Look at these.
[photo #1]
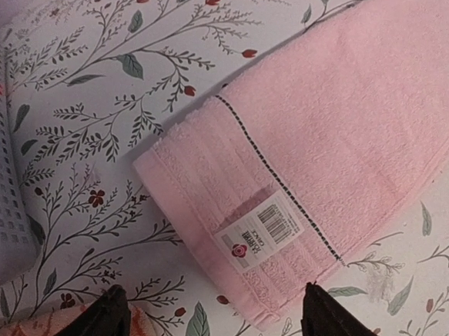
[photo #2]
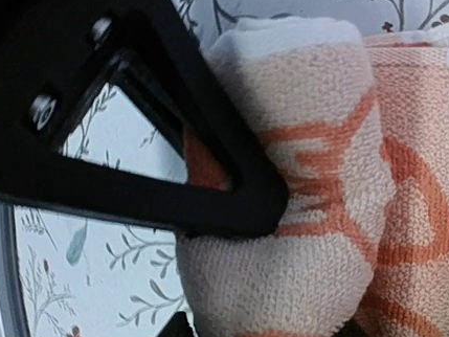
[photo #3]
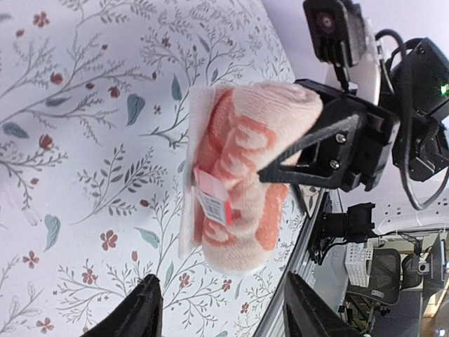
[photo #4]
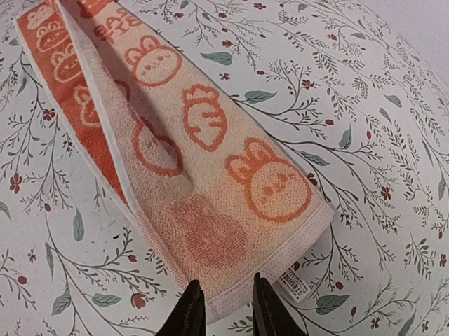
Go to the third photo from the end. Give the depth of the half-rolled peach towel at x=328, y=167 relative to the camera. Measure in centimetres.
7.9 centimeters.
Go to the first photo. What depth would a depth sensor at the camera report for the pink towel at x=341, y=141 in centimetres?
17.4 centimeters.
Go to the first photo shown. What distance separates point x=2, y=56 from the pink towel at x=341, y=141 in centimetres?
36.3 centimeters.
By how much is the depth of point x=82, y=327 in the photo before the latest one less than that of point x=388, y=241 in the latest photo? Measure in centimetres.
4.3 centimeters.
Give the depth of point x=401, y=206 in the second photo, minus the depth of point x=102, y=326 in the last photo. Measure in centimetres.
-4.4 centimeters.
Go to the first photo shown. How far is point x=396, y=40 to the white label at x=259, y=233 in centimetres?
21.4 centimeters.
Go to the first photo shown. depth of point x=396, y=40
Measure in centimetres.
18.9 centimeters.
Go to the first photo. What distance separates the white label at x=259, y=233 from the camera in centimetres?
15.6 centimeters.
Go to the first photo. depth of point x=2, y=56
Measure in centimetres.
21.1 centimeters.
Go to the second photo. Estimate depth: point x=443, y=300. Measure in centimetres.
8.6 centimeters.
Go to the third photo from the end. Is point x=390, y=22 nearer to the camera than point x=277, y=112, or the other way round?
Point x=277, y=112.
